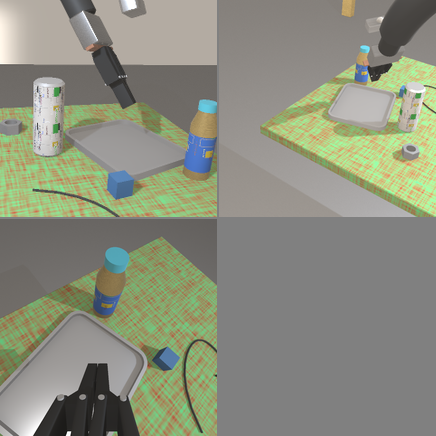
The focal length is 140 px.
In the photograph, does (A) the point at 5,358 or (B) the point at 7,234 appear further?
(B) the point at 7,234

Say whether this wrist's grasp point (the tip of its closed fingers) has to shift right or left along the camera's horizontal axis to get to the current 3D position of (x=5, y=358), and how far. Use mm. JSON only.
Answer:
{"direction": "left", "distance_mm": 155}

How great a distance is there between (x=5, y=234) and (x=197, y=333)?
1818mm

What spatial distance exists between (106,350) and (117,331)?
4.7 cm

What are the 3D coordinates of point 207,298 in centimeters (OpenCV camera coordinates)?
(24.9, -7.3, 34.9)

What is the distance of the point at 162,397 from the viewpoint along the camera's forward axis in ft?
0.793

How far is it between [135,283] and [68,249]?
135.7 cm

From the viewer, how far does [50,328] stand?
254 mm

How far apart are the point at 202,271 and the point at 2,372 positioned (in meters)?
2.021

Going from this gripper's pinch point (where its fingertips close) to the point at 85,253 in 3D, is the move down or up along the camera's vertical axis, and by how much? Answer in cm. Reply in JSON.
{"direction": "up", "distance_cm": 80.6}

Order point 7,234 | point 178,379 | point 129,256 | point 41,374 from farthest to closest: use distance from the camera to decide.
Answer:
point 7,234, point 129,256, point 178,379, point 41,374

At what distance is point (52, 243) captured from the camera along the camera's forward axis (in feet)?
4.579

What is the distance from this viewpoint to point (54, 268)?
1283 mm

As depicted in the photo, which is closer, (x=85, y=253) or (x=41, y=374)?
(x=41, y=374)

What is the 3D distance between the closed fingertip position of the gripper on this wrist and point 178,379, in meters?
0.186

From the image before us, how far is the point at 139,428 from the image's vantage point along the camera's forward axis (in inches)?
8.59

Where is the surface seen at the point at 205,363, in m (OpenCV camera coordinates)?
(0.195, 0.073, 0.279)

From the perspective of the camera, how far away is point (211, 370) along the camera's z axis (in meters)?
0.276

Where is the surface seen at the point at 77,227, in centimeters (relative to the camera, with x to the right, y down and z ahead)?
(-35.0, -111.1, 154.0)

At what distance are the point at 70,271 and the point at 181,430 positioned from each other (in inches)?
53.82

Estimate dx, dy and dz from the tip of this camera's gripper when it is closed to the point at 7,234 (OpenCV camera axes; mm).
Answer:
(-963, -945, 1192)

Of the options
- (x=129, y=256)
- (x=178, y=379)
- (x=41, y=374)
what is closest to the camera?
(x=41, y=374)

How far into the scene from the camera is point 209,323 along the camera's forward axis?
1.048 feet

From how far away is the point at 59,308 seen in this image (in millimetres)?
272

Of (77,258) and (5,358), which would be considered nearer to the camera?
(5,358)

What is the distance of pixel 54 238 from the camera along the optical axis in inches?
56.05

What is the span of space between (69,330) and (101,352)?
0.071m
